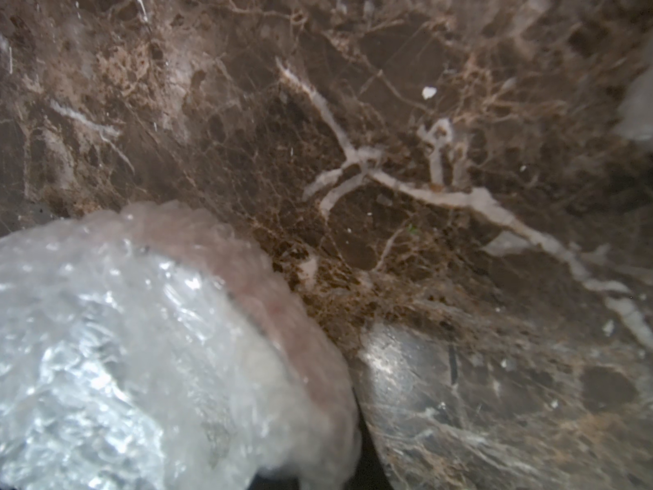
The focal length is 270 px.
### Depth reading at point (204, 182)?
0.125m.

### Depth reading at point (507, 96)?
0.088m.

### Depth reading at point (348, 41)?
0.097m.

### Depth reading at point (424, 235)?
0.104m.

